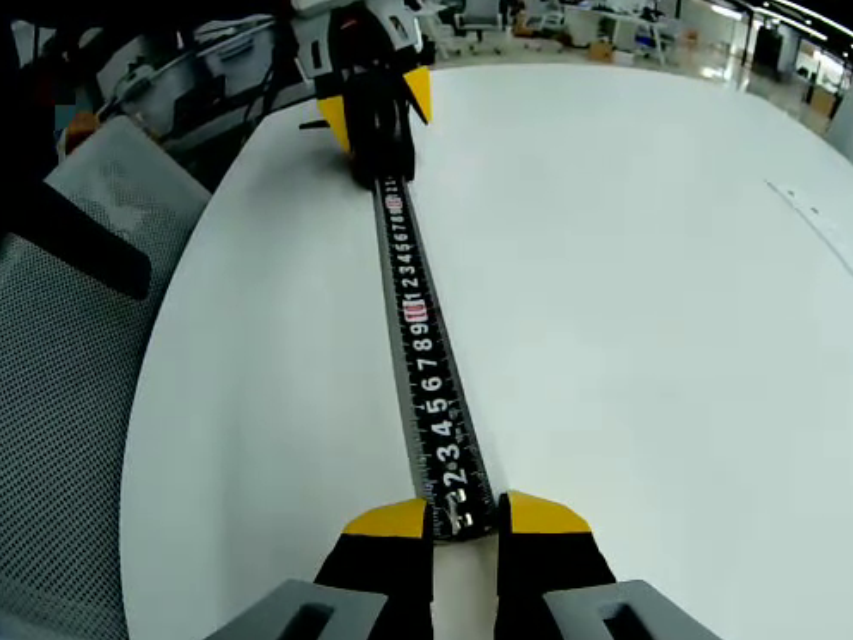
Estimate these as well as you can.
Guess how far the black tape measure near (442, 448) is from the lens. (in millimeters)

around 128 mm

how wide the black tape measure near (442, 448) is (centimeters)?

around 2.5 cm

